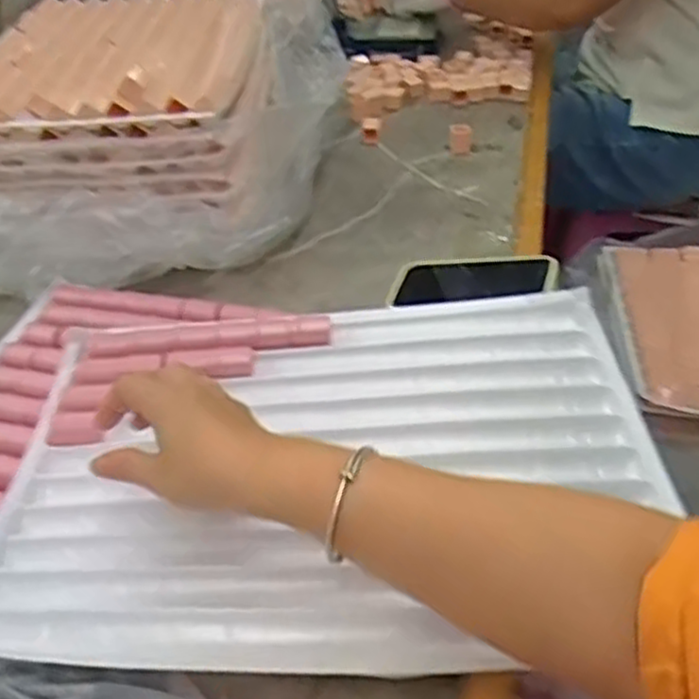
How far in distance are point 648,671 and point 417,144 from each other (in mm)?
769

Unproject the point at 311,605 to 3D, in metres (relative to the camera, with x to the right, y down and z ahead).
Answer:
(-0.022, 0.147, 0.442)

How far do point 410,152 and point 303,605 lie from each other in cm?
67.4

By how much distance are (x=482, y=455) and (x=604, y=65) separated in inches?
33.94

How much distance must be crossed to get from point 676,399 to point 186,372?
1.983 feet

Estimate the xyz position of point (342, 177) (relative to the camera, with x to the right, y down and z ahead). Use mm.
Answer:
(-9, -214, 921)

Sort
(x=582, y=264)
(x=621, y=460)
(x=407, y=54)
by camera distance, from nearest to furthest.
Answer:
(x=621, y=460), (x=582, y=264), (x=407, y=54)

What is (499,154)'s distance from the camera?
94.1 cm

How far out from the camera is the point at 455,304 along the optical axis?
0.66 m

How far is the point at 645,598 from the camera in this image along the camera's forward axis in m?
0.33

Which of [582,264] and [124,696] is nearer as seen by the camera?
[124,696]

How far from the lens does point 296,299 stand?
763mm

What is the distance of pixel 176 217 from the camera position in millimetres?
730

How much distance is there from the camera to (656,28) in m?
1.05

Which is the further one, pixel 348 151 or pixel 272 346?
pixel 348 151

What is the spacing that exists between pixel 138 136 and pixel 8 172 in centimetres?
13.7

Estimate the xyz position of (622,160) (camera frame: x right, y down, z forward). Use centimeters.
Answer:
(41.9, -29.1, 114.5)

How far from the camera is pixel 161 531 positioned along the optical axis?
0.49 metres

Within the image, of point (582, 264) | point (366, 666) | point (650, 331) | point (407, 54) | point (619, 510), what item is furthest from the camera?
point (407, 54)

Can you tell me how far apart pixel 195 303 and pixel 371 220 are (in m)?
0.23

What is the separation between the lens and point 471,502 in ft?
1.22

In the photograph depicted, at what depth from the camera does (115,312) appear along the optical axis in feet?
2.31

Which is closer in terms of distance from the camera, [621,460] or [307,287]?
[621,460]
